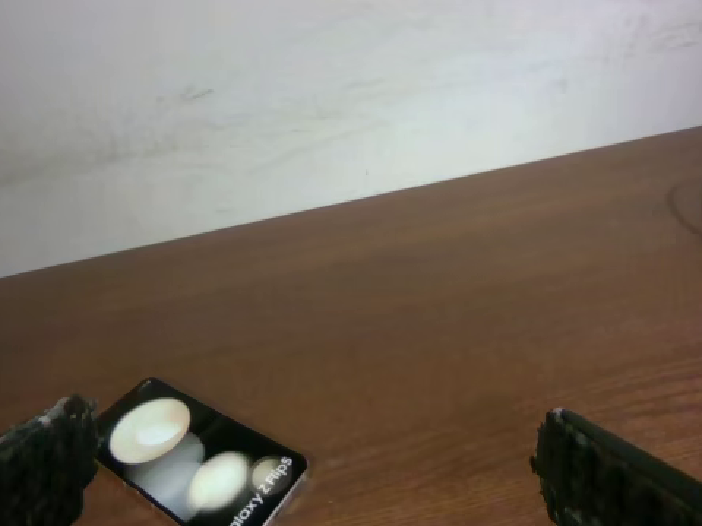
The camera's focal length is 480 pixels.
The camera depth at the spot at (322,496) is 27.1 cm.
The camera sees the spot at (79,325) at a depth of 46.6 cm.
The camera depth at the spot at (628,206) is 51.7 cm.
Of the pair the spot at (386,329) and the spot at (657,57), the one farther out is the spot at (657,57).
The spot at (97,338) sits 44.1 cm from the camera.
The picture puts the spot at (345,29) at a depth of 53.5 cm.
